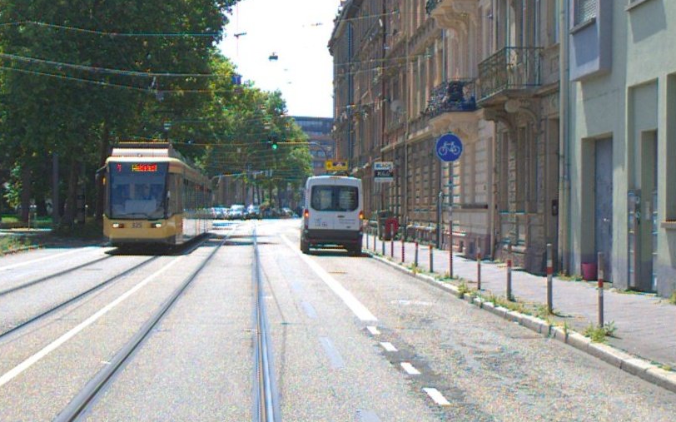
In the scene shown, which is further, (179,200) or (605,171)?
(179,200)

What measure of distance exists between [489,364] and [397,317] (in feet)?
18.9

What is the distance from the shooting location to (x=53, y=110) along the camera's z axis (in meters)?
54.8

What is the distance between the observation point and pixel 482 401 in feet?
37.2

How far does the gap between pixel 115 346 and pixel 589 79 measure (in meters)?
15.2

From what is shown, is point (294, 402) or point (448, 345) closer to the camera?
point (294, 402)

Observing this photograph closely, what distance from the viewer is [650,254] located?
954 inches

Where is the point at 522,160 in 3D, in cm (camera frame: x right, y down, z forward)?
(475, -125, 3495)

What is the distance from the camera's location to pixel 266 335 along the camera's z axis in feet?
54.4

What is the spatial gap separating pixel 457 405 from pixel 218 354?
4067mm

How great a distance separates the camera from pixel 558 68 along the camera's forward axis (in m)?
30.4

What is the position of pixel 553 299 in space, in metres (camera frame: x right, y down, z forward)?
(3.58, 1.40, 22.57)

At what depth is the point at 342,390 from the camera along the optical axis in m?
11.5

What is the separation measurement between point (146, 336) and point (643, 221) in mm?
11232

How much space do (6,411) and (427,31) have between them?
43.3 metres

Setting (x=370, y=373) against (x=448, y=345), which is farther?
(x=448, y=345)

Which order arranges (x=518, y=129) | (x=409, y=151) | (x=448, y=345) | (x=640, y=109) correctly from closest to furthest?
1. (x=448, y=345)
2. (x=640, y=109)
3. (x=518, y=129)
4. (x=409, y=151)

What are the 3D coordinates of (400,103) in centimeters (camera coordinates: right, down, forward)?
(279, -456, 6022)

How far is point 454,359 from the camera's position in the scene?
14.4m

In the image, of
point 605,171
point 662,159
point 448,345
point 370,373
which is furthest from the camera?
point 605,171

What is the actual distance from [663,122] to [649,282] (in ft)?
10.0

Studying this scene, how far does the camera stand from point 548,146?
31.5m

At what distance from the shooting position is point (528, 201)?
3349 centimetres
